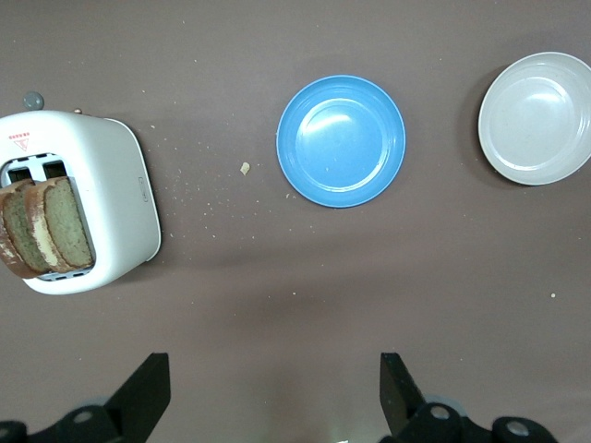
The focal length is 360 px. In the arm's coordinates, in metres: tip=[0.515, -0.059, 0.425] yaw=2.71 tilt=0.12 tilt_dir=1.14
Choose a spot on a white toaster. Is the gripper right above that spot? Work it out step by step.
White toaster: at (46, 145)
Where the gripper would land: (292, 209)
Gap right in the picture ≈ -0.278 m
Gap up in the picture ≈ 0.106 m
Picture right, in the arm's axes = (cos(yaw), sin(yaw)) = (cos(2.71), sin(2.71)) = (-0.908, 0.418)
Picture up, in the arm's axes = (-sin(yaw), cos(yaw)) = (-0.418, -0.908)
Move = gap right × picture right + gap up × picture up = -0.278 × (-0.908, 0.418) + 0.106 × (-0.418, -0.908) = (0.208, -0.212) m
Target = tip + move = (0.515, -0.059) + (0.208, -0.212) = (0.723, -0.271) m
Distance to move = √(0.208² + (-0.212)²) = 0.297 m
Lined up (within 0.02 m)? 0.297 ≥ 0.02, so no
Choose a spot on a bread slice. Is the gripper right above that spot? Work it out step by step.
Bread slice: at (21, 256)
Where the gripper would land: (292, 209)
Gap right in the picture ≈ -0.288 m
Gap up in the picture ≈ -0.010 m
Picture right, in the arm's axes = (cos(yaw), sin(yaw)) = (cos(2.71), sin(2.71)) = (-0.908, 0.418)
Picture up, in the arm's axes = (-sin(yaw), cos(yaw)) = (-0.418, -0.908)
Move = gap right × picture right + gap up × picture up = -0.288 × (-0.908, 0.418) + (-0.010) × (-0.418, -0.908) = (0.266, -0.111) m
Target = tip + move = (0.515, -0.059) + (0.266, -0.111) = (0.781, -0.170) m
Distance to move = √(0.266² + (-0.111)²) = 0.288 m
Lined up (within 0.02 m)? 0.288 ≥ 0.02, so no
